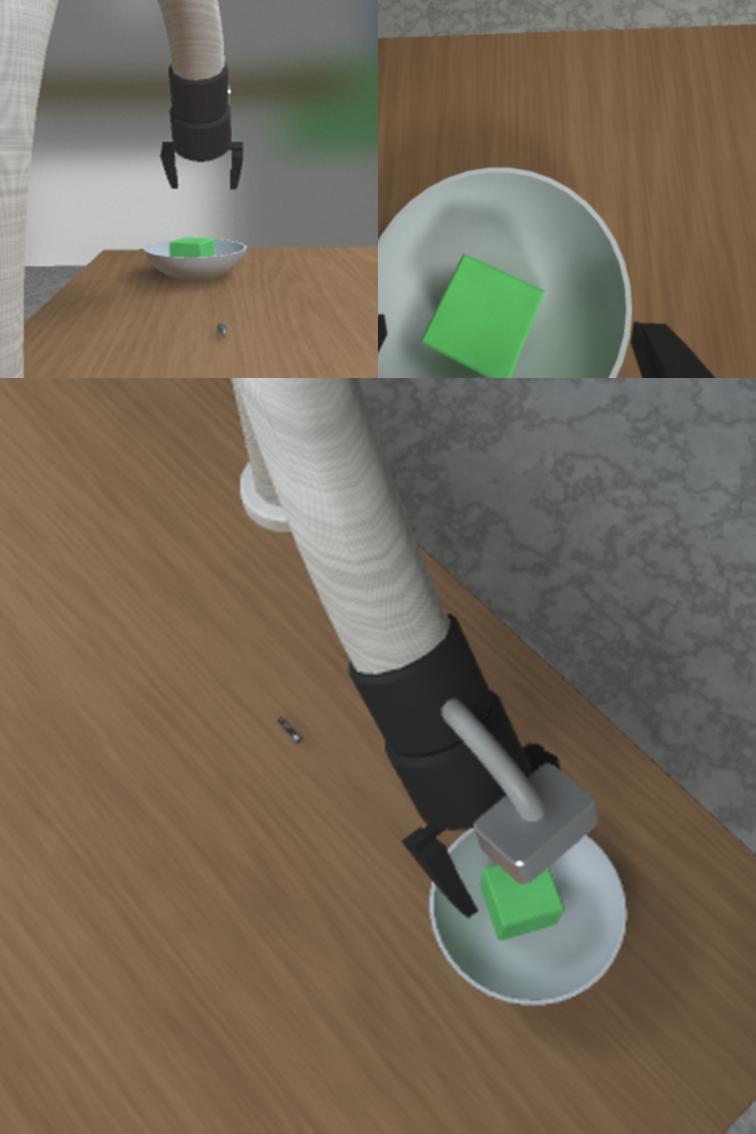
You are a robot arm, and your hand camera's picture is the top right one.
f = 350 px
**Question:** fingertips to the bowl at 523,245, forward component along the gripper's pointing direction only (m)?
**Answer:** 0.123 m

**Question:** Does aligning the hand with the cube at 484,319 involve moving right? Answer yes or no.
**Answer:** no

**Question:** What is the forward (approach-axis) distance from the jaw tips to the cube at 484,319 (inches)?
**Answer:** 2.3 in

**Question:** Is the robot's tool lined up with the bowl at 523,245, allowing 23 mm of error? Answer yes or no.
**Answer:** no

